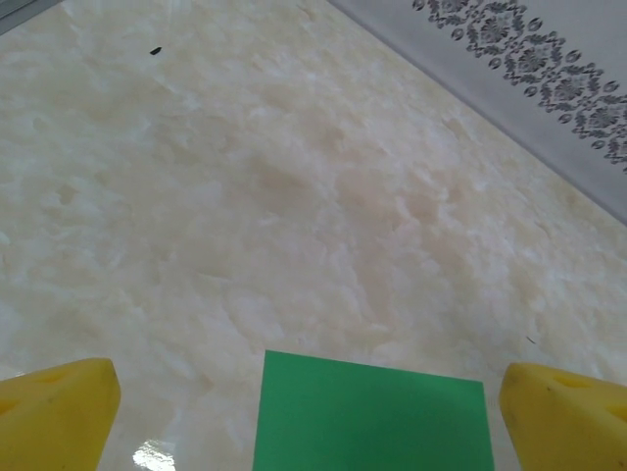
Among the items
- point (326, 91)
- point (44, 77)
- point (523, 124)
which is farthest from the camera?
point (523, 124)

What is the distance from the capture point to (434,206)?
0.381 metres

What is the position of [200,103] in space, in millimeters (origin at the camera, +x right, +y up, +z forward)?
(-88, 111, 316)

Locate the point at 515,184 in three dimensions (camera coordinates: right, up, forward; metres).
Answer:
(0.248, 0.064, 0.456)

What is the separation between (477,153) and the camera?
0.451 metres

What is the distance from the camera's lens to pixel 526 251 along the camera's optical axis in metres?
0.412

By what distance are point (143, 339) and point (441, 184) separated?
31.4 centimetres

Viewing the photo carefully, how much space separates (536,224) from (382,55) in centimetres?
26.6

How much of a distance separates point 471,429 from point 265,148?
276 mm

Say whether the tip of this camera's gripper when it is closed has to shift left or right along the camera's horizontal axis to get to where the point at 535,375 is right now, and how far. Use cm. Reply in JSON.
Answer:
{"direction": "right", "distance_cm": 4.8}

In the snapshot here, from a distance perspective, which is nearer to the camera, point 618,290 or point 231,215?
point 231,215

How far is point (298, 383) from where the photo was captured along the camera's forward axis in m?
0.255

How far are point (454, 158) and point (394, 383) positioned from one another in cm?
26.3

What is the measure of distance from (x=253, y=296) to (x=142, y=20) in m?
0.258

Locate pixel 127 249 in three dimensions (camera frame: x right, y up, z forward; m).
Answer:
(-0.115, -0.007, 0.245)

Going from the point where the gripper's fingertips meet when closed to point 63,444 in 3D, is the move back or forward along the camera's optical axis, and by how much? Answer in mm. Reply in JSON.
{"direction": "back", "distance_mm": 19}

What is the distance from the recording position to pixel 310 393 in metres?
0.255

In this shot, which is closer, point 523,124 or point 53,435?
point 53,435

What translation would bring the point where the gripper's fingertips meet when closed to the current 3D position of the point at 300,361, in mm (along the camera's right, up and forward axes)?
(-5, -49, 168)

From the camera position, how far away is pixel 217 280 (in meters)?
0.261

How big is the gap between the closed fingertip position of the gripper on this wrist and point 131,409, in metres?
0.164

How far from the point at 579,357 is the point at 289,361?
0.308m

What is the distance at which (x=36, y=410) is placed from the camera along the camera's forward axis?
0.068 m

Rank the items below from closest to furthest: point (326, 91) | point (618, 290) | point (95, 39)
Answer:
point (95, 39)
point (326, 91)
point (618, 290)

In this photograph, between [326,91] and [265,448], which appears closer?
[265,448]

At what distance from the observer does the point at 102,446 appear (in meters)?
0.089

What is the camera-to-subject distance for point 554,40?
1.412 feet
